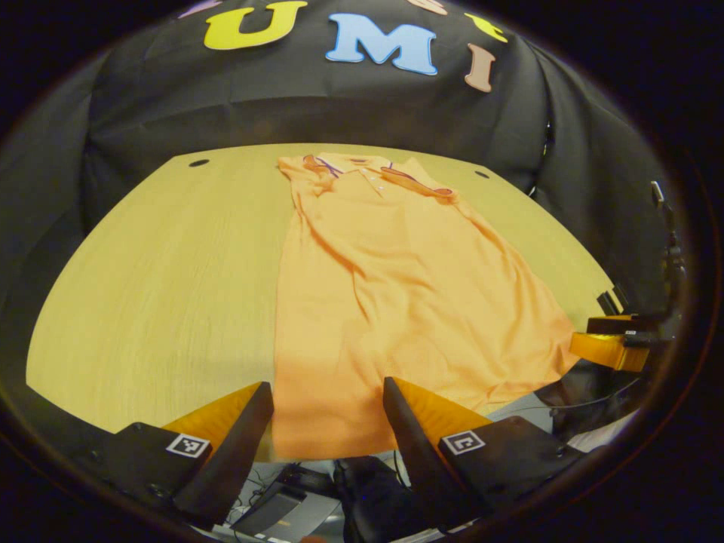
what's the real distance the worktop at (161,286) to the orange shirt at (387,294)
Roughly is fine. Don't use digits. twenty-six centimetres
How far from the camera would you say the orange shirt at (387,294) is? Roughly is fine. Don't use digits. twenty-five centimetres
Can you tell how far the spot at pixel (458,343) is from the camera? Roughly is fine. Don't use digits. twenty-two centimetres
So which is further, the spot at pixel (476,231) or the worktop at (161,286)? the spot at pixel (476,231)
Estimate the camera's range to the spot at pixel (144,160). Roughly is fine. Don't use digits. fifty-two centimetres
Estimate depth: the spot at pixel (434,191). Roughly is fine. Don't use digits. forty-three centimetres
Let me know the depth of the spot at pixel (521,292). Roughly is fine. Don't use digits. twenty-eight centimetres
